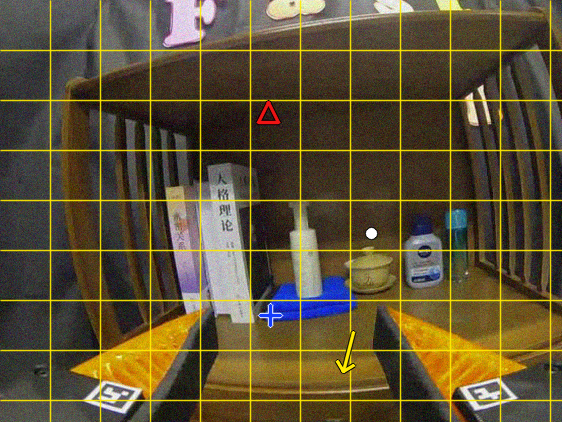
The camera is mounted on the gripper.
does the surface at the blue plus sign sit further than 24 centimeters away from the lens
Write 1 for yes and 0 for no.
1

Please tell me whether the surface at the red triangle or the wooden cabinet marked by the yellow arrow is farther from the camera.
surface at the red triangle

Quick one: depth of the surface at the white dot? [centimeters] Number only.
59.5

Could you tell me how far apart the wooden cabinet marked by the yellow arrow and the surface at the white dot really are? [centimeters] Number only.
34.1

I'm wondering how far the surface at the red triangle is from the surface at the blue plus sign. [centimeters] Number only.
37.5

